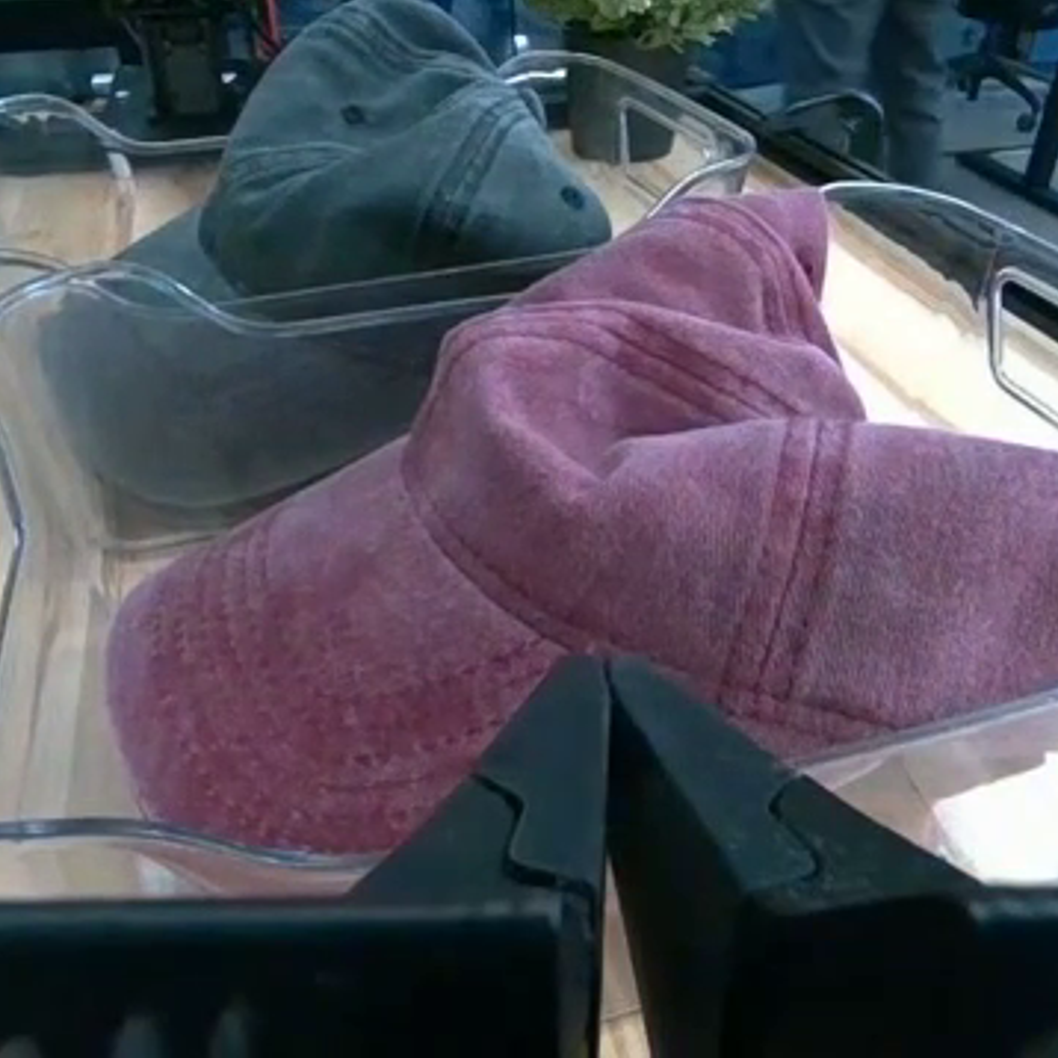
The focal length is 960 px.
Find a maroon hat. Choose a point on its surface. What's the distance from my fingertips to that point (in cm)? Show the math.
Where the fingertips would meet: at (614, 691), depth ≈ 10.9 cm
Maroon hat: at (645, 497), depth ≈ 16.1 cm
Ahead = object depth − fingertip depth = 16.1 − 10.9 = 5.2 cm
Right of the fingertips ≈ 1.0 cm
Down from the fingertips ≈ -2.4 cm
Straight-line distance = √(ahead² + right² + down²) = √(5.2² + 1.0² + (-2.4)²) = 5.8 cm
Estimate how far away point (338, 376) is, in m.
0.281
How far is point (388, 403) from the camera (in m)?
0.292
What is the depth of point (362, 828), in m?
0.167
